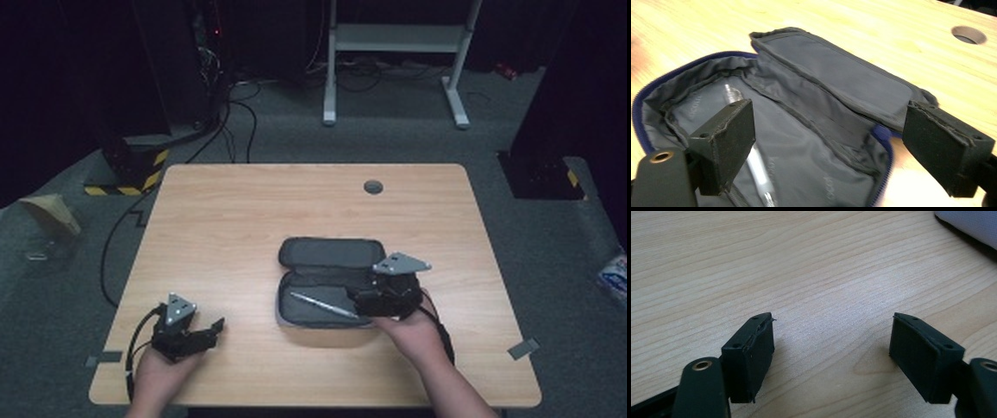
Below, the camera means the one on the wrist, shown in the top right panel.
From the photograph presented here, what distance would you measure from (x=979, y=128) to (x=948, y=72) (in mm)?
82

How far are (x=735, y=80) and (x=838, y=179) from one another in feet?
0.532

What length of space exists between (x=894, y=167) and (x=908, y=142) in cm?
9.6

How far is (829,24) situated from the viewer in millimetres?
307

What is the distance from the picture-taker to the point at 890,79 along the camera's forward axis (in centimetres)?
20.6

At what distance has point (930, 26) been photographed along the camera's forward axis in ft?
1.006

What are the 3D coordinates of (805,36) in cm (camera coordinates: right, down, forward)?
(-1.1, -9.4, 26.4)

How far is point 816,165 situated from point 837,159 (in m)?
0.020

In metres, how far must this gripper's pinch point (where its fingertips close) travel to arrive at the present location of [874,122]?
0.061

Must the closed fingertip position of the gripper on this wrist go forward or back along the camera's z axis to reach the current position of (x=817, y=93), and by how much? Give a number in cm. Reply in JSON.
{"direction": "forward", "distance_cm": 7.0}

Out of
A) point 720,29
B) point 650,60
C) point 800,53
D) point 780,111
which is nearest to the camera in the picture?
point 780,111

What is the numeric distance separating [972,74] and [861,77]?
16.0 cm

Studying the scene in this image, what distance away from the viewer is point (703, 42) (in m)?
0.280

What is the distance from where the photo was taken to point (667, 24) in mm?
309

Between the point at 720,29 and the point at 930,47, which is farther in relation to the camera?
the point at 720,29

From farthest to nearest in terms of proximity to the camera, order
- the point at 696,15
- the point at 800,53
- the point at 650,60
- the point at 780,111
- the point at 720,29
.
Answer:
the point at 696,15 > the point at 720,29 > the point at 650,60 > the point at 800,53 > the point at 780,111

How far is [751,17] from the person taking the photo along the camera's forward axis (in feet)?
1.049

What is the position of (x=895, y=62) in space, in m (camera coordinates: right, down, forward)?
(0.111, -0.056, 0.254)

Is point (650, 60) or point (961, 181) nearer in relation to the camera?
point (961, 181)

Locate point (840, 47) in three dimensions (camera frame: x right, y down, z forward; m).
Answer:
(0.039, -0.082, 0.273)

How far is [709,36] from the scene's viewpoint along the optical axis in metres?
0.289

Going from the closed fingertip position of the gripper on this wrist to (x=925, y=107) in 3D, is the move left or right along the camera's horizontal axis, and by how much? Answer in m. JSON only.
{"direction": "right", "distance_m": 0.040}

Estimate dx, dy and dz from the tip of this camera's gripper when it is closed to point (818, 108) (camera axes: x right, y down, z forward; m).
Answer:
(-0.004, -0.001, 0.076)

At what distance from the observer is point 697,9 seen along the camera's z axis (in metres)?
0.335

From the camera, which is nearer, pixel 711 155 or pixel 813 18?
pixel 711 155

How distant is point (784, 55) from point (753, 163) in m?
0.117

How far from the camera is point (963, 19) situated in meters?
0.319
